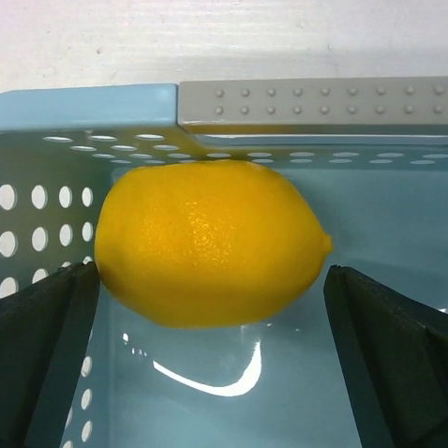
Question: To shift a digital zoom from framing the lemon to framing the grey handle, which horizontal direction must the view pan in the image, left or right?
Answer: right

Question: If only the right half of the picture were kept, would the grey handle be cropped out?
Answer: no

